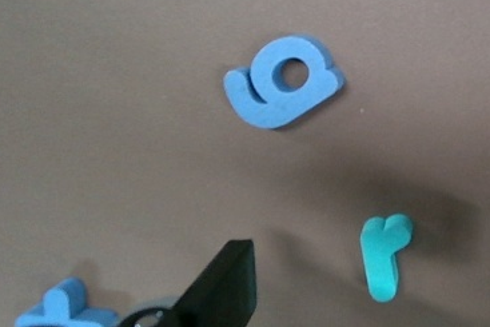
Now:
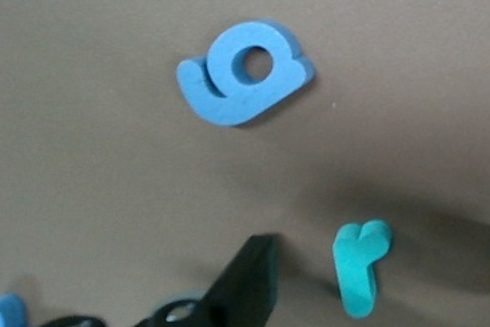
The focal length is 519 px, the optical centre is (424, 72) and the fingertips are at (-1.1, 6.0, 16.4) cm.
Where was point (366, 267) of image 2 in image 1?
[390, 256]
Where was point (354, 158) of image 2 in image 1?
[379, 157]
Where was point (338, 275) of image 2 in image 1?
[365, 263]
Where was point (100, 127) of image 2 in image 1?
[154, 129]
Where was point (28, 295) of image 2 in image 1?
[88, 279]
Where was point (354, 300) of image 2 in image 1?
[379, 286]
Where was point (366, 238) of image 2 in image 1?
[389, 230]
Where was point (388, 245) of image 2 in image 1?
[409, 236]
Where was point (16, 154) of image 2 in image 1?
[79, 152]
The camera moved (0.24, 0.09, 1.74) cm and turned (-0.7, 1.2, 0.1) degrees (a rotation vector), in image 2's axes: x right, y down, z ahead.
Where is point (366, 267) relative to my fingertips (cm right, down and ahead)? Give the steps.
Same point in image 1: (390, 256)
Lens distortion: small
Without the rotation = (390, 256) rotated by (0.7, -1.2, -0.1) degrees = (380, 249)
Shift in y = 249 - 267 = -18 px
Pixels from centre = 249 - 72 = 177 px
Depth = (focal length × move down - pixels from centre × move ahead) / shift = (519 × 0.09 - 177 × 1.74) / (-18) = (46.71 - 307.98) / (-18) = -261.27 / (-18) = 14.5 cm
Right of the camera = (x - centre x) × depth / focal length = (366 - 424) × 14.5 / 519 = -1.6 cm
Down from the camera = (y - centre y) × depth / focal length = (267 - 72) × 14.5 / 519 = 5.4 cm
Offset = (right, down, depth) - fingertips = (-1.6, 5.4, 14.5) - (-1.1, 6.0, 16.4) = (-0.5, -0.6, -1.9) cm
Would closing now pinch that exact spot? yes
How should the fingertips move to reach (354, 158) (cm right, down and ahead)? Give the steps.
Same point in image 1: (379, 157)
Lens distortion: small
Without the rotation = (379, 157) rotated by (0.7, -1.2, -0.1) degrees = (368, 151)
Shift in x = 368 - 354 = 14 px
Pixels from centre = 368 - 424 = -56 px
Depth = (focal length × move right - pixels from centre × move ahead) / shift = (519 × 0.24 - (-56) × 1.74) / 14 = (124.56 - (-97.44)) / 14 = 222 / 14 = 15.9 cm
Right of the camera = (x - centre x) × depth / focal length = (354 - 424) × 15.9 / 519 = -2.1 cm
Down from the camera = (y - centre y) × depth / focal length = (158 - 72) × 15.9 / 519 = 2.6 cm
Offset = (right, down, depth) - fingertips = (-2.1, 2.6, 15.9) - (-1.1, 6.0, 16.4) = (-1.0, -3.4, -0.5) cm
Would closing now pinch that exact spot? no
